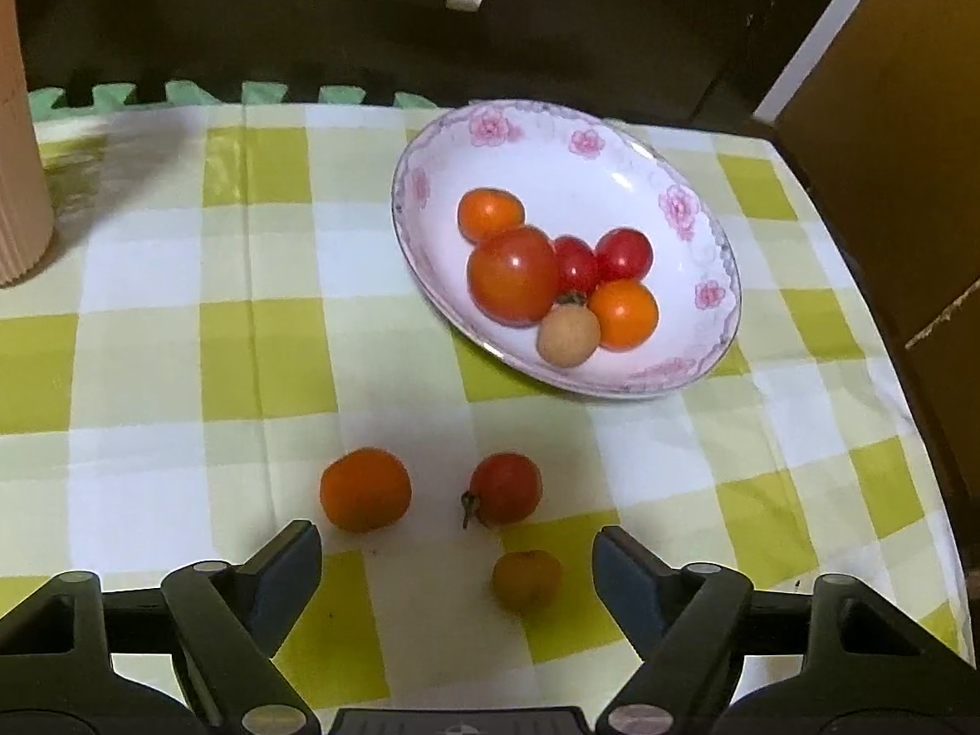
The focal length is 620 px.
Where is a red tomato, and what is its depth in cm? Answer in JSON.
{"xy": [505, 490], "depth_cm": 23.2}
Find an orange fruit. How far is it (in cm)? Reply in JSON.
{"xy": [365, 490], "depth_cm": 21.1}
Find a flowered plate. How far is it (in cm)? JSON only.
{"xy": [629, 166], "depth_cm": 33.4}
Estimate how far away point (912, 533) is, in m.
0.302
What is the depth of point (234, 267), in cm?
26.4
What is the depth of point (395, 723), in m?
0.060
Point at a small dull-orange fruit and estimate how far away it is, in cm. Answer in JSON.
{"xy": [527, 579], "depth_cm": 22.1}
